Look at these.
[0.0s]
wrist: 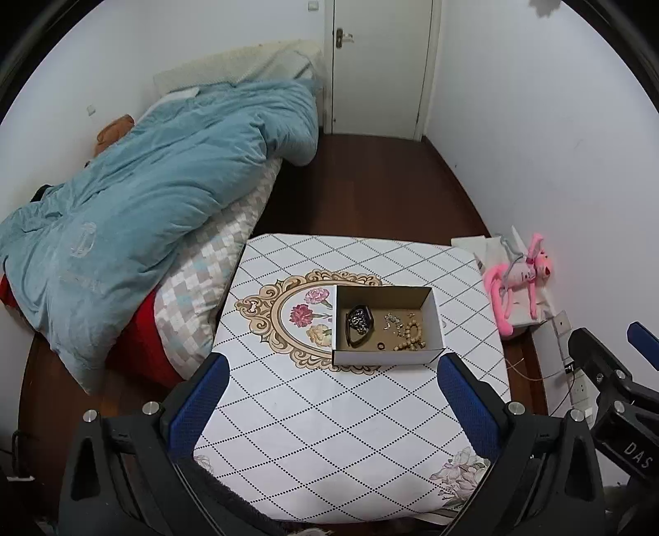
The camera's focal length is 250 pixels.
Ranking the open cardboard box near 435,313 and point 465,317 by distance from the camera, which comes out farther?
point 465,317
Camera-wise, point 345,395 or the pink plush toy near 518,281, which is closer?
point 345,395
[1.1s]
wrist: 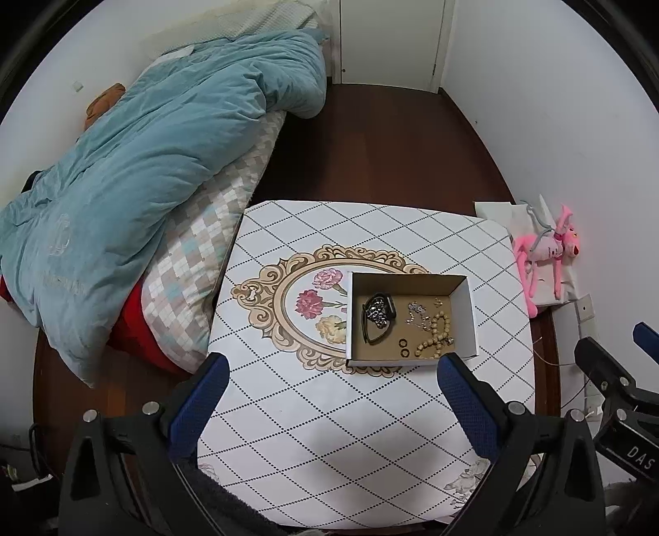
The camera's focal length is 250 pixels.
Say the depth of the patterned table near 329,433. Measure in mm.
311
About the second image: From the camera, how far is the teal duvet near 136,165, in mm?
315
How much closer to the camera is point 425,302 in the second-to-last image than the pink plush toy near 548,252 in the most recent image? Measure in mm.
184
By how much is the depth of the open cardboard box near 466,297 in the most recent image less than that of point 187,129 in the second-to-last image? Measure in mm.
507
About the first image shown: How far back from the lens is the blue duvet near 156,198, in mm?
414
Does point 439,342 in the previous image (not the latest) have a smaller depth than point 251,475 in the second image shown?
No.
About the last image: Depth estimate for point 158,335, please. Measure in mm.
365
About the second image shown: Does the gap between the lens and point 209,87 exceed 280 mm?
Yes.
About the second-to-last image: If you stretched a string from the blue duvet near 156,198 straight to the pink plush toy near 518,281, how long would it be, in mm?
1152
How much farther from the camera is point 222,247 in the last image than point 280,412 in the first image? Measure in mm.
97
